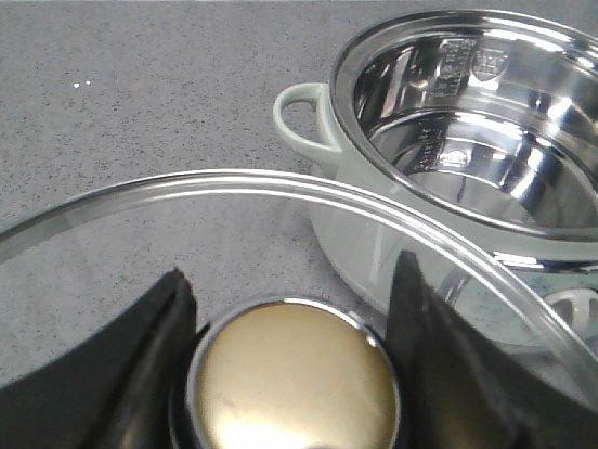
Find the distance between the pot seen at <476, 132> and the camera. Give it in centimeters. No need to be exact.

about 45 cm

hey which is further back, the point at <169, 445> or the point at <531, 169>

the point at <531, 169>

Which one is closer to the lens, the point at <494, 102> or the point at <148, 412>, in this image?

the point at <148, 412>

